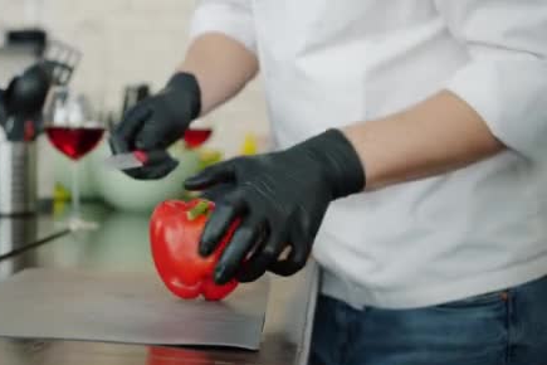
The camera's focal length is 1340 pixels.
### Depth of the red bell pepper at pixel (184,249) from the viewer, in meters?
Looks like 1.372 meters.

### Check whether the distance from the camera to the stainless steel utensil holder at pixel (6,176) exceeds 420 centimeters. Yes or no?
No

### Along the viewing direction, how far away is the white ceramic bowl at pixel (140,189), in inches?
I'd say 84.2 inches.

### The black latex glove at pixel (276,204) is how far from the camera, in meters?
Roughly 1.276 meters.

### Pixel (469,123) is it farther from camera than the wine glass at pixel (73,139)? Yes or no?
No

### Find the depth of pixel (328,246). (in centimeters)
About 165.3 centimeters.

